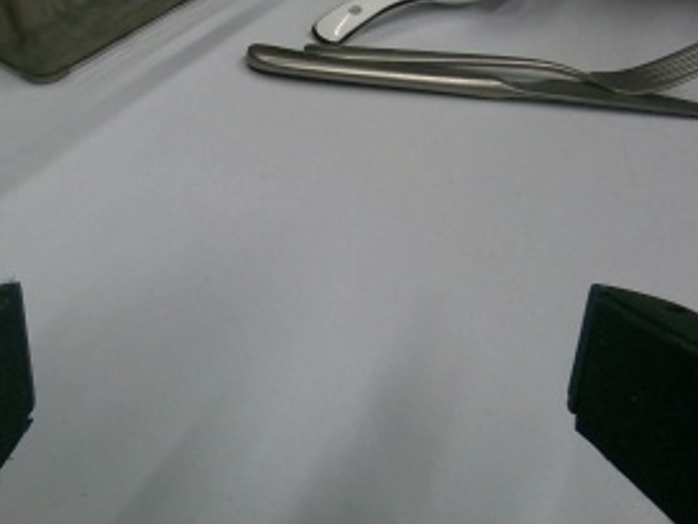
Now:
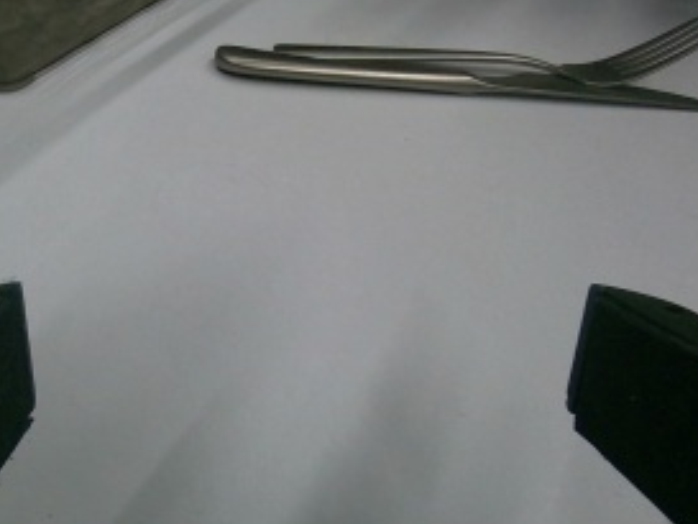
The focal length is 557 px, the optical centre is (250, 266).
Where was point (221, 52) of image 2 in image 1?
[252, 50]
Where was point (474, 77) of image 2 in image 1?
[503, 82]
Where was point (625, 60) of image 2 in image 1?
[655, 68]
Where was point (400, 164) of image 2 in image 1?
[427, 165]
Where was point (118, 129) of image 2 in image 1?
[151, 122]
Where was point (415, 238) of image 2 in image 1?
[442, 239]
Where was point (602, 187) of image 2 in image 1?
[629, 194]
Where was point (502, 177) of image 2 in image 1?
[529, 181]
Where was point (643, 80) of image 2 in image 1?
[672, 90]
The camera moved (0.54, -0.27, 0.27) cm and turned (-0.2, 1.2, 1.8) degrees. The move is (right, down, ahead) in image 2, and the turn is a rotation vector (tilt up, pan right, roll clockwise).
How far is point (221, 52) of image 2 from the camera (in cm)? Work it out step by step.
In image 1: (252, 50)
Lens distortion: small
Without the rotation = (252, 50) rotated by (0.2, -1.2, -1.8) degrees = (234, 48)
Disparity in x = 234 - 221 = 13 px
Pixels from centre = 234 - 250 = -16 px
Depth = (focal length * move right - pixels from centre * move ahead) / disparity = (557 * 0.54 - (-16) * 0.27) / 13 = (300.78 - (-4.32)) / 13 = 305.1 / 13 = 23.5 cm
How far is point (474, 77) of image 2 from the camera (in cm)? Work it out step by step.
In image 1: (503, 82)
Lens distortion: small
Without the rotation = (503, 82) rotated by (0.2, -1.2, -1.8) degrees = (483, 74)
Disparity in x = 483 - 474 = 9 px, too small to triangulate
Depth: about 23.6 cm
